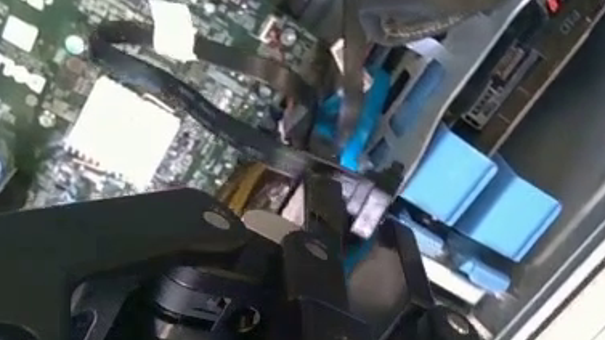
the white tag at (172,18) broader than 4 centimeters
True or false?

False.

